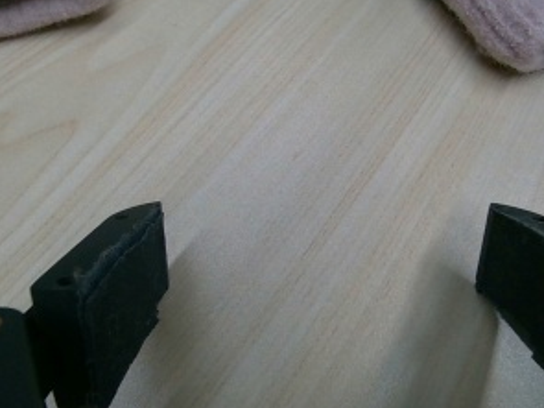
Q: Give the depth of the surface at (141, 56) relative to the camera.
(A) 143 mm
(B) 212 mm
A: A
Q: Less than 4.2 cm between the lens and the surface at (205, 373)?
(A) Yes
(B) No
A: B
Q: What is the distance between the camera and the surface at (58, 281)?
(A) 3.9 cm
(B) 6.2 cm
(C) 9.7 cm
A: B
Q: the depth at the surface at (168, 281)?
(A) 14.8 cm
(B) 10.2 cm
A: B
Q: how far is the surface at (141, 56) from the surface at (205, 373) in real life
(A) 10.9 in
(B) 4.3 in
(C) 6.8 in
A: B
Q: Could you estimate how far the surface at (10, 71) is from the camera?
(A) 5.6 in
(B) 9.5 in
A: A
